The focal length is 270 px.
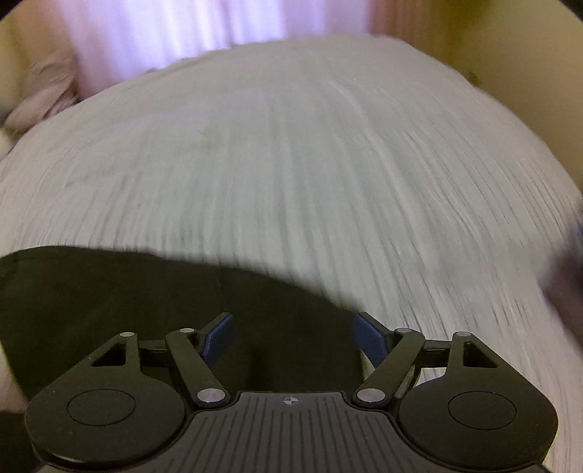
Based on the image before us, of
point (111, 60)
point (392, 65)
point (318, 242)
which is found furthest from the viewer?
point (111, 60)

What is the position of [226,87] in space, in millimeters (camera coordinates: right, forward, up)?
(-154, 525, 377)

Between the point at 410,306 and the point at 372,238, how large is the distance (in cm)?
8.0

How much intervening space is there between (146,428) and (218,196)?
29.4 centimetres

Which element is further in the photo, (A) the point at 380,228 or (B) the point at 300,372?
(A) the point at 380,228

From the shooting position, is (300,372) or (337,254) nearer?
(300,372)

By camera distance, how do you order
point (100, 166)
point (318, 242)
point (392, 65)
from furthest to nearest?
1. point (392, 65)
2. point (100, 166)
3. point (318, 242)

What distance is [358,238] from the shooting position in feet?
0.86

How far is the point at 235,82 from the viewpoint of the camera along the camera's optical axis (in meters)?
0.54

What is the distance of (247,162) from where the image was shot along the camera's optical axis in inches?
13.49

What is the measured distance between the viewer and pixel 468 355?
0.08 m

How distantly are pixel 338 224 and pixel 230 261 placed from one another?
11.3cm

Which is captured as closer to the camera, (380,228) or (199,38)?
(380,228)

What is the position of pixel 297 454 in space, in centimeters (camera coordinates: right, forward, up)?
(0.1, 4.1, -3.8)

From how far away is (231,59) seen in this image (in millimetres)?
679

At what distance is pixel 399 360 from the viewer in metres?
0.07

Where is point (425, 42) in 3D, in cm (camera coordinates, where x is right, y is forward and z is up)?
(83.0, 117.6, 132.8)

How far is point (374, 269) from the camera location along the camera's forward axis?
9.42 inches

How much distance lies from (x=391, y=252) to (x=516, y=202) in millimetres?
223

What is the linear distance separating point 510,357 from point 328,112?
1.393 feet

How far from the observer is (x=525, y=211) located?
266mm

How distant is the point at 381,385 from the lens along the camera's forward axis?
0.06 metres
